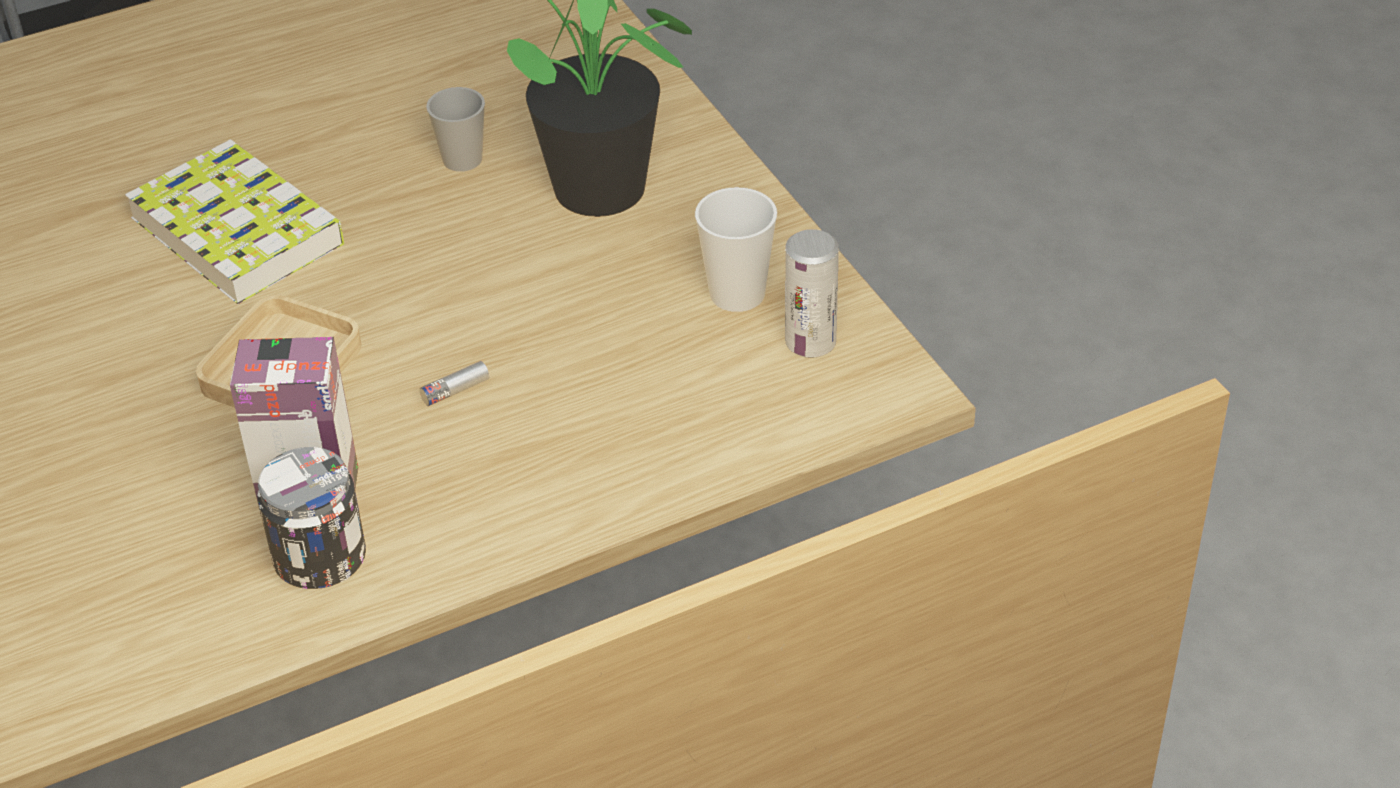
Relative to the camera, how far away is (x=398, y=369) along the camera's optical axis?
225.7cm

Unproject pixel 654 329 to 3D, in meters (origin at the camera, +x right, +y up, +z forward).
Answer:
(-0.048, 0.067, 2.292)

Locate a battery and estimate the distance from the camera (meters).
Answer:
(454,383), 2.213 meters

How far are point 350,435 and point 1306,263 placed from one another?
72.11 inches

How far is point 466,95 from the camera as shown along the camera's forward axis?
2.481m

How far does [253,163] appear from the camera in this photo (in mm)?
2459

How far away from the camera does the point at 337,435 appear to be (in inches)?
80.27

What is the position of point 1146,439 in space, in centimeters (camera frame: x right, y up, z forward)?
(35.9, -3.7, 176.1)

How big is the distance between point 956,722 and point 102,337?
100.3 cm

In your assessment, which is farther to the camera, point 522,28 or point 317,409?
point 522,28

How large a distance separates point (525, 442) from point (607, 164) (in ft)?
1.175

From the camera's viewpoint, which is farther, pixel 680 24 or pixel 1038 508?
pixel 680 24

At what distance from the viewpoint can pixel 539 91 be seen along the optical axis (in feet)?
7.801

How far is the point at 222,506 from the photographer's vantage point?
2122 mm

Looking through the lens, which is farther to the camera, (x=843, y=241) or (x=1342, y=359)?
(x=843, y=241)

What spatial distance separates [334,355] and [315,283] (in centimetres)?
34.2

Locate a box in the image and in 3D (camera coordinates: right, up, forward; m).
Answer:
[290,400], at (-0.375, -0.006, 2.004)

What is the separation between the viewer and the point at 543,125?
234.3cm

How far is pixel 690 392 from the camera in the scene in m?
2.221
